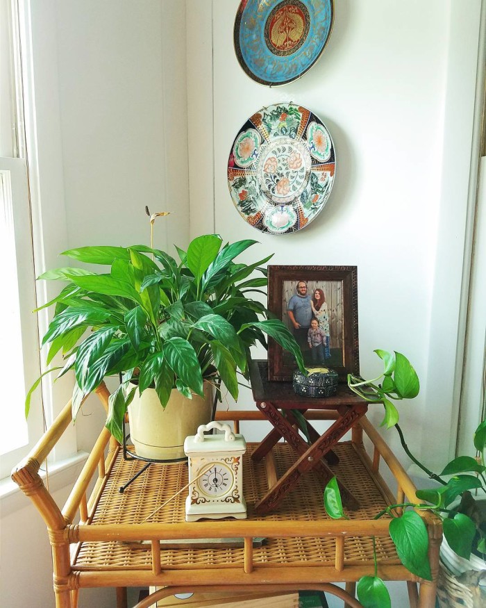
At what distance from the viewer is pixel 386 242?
135 cm

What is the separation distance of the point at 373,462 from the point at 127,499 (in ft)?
1.94

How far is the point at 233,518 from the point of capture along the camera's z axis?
0.87 metres

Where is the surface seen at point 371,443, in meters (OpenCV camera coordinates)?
(0.39, 0.42, 1.42)

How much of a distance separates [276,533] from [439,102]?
114 cm

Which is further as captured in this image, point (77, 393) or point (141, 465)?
point (141, 465)

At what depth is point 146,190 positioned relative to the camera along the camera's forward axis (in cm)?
146

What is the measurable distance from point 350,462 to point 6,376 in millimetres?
867

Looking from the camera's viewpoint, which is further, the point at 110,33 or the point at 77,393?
the point at 110,33

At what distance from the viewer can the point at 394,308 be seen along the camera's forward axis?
53.4 inches

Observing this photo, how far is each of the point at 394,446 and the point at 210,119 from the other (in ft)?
3.90

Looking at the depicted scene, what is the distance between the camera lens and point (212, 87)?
60.7 inches

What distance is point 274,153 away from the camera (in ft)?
4.73

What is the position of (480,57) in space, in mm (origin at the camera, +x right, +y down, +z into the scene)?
(596, -619, 1174)

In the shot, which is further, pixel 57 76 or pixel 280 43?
pixel 280 43

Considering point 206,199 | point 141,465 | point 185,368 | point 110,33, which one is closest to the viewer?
point 185,368

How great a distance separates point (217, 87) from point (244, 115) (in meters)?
0.14

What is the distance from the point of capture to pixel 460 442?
4.17 feet

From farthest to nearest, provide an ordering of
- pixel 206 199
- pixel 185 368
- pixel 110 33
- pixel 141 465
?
1. pixel 206 199
2. pixel 110 33
3. pixel 141 465
4. pixel 185 368

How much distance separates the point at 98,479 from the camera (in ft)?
3.38

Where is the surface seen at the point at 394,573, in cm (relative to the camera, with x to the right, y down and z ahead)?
(27, 47, 82)

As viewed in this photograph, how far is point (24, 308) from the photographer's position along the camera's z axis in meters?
1.11

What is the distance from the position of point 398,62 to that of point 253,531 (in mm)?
1222
